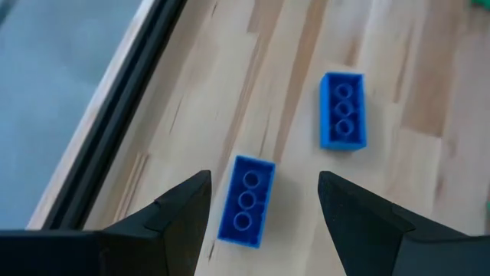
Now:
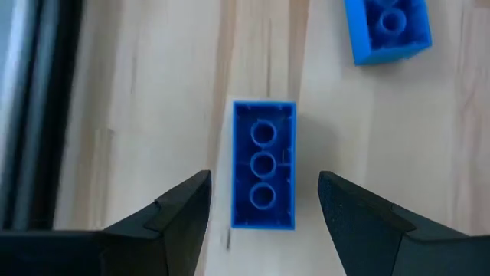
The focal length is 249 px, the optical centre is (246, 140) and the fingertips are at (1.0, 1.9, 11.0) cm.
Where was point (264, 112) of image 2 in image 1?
[254, 166]
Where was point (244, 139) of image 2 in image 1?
[238, 181]
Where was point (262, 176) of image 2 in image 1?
[245, 208]
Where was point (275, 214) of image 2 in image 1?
[248, 235]
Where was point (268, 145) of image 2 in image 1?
[252, 188]
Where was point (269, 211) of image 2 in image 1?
[244, 233]
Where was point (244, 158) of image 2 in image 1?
[235, 194]
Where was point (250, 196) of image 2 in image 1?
[234, 220]
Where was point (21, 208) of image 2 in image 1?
[71, 209]
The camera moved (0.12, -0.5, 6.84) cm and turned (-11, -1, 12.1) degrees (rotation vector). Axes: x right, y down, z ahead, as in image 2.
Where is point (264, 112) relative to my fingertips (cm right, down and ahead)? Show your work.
Same point in image 1: (254, 166)
Lens distortion: small
Corrected for the turn = (254, 166) rotated by (11, 1, -12.1) degrees = (259, 116)
Disparity in x = 259 - 264 = -5 px, too small to triangulate
Depth ≈ 12.7 cm
Right of the camera = (x - centre x) × depth / focal length = (264 - 246) × 12.7 / 249 = 0.9 cm
Down from the camera = (y - centre y) × depth / focal length = (112 - 140) × 12.7 / 249 = -1.4 cm
Offset = (right, down, depth) - fingertips = (0.9, -1.4, 12.7) - (1.0, 1.9, 11.0) = (-0.1, -3.3, 1.7) cm
If I closed now, would that point be between the fingertips? no
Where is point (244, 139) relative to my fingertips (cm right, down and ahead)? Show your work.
Same point in image 1: (238, 181)
Lens distortion: small
Corrected for the turn = (238, 181) rotated by (11, 1, -12.1) degrees = (246, 133)
Disparity in y = 133 - 139 = -6 px, too small to triangulate
Depth ≈ 12.7 cm
Right of the camera = (x - centre x) × depth / focal length = (244 - 246) × 12.7 / 249 = -0.1 cm
Down from the camera = (y - centre y) × depth / focal length = (139 - 140) × 12.7 / 249 = -0.1 cm
Offset = (right, down, depth) - fingertips = (-0.1, -0.1, 12.7) - (1.0, 1.9, 11.0) = (-1.1, -2.0, 1.7) cm
If I closed now, would that point be between the fingertips? no
